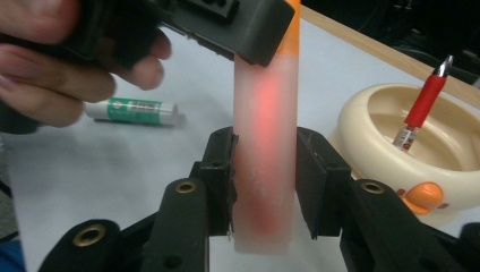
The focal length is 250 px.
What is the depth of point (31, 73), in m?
0.109
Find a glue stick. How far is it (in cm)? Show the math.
Position in the image: (265, 94)
Endpoints: (234, 125), (296, 127)
Span in the image = sqrt((296 - 234)^2 + (127 - 125)^2) = 62 px
Physical span: about 2.3 cm
Depth = focal length * physical span / span in the image = 250 * 2.3 / 62 = 9.3 cm
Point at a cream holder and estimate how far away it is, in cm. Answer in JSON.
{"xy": [430, 173], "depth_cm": 13.6}
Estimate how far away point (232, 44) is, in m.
0.087
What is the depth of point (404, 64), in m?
0.433
